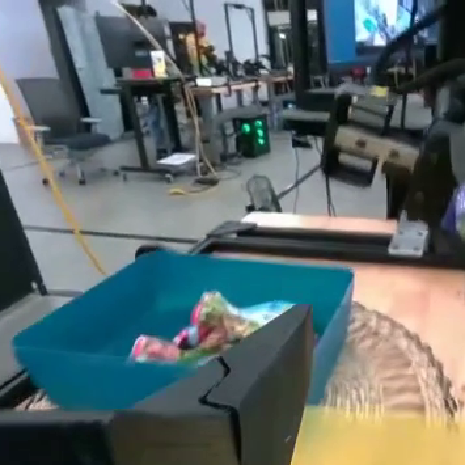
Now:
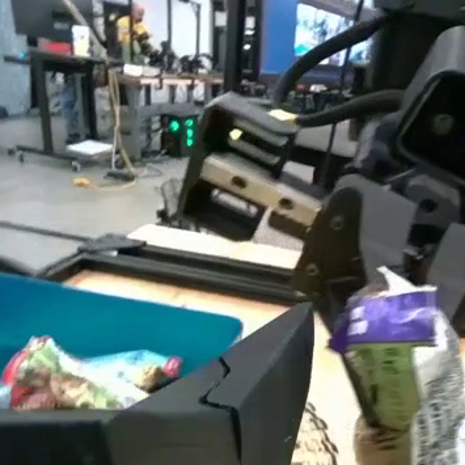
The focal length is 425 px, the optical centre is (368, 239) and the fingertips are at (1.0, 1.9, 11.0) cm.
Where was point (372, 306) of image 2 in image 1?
out of view
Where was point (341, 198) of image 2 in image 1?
[434, 140]
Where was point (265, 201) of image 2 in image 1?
[378, 153]
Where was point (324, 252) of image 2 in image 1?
[426, 181]
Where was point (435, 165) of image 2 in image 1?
out of view
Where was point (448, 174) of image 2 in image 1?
out of view
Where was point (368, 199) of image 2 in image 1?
[453, 139]
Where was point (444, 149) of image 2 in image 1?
out of view
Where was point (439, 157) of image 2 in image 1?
out of view
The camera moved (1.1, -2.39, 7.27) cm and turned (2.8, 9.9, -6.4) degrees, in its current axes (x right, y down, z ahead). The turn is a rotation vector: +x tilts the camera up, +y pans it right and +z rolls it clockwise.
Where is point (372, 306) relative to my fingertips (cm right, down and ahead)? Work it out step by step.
Match in image 1: out of view, so can't triangulate
Depth by eye ≈ 10.3 cm
Right of the camera = (x - centre x) · depth / focal length = (372 - 368) · 10.3 / 425 = 0.1 cm
Down from the camera = (y - centre y) · depth / focal length = (306 - 239) · 10.3 / 425 = 1.6 cm
From the fingertips = (right, down, depth) - fingertips = (0.1, 1.6, 10.3) - (1.0, 1.9, 11.0) = (-0.9, -0.3, -0.7) cm
Between the fingers? yes
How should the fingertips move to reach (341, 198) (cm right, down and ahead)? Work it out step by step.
Match in image 1: (434, 140)
Lens distortion: small
With the camera's turn undone = (434, 140) rotated by (-2.8, -9.9, 6.4) degrees = (369, 167)
Shift in y = 167 - 198 = -31 px
Pixels from centre = 167 - 239 = -72 px
Depth = (focal length · move down - pixels from centre · move ahead) / shift = (425 · (-2.39) - (-72) · 7.27) / (-31) = (-1015.75 - (-523.44)) / (-31) = -492.31 / (-31) = 15.9 cm
Right of the camera = (x - centre x) · depth / focal length = (341 - 368) · 15.9 / 425 = -1.0 cm
Down from the camera = (y - centre y) · depth / focal length = (198 - 239) · 15.9 / 425 = -1.5 cm
From the fingertips = (right, down, depth) - fingertips = (-1.0, -1.5, 15.9) - (1.0, 1.9, 11.0) = (-2.0, -3.4, 4.9) cm
Between the fingers? no
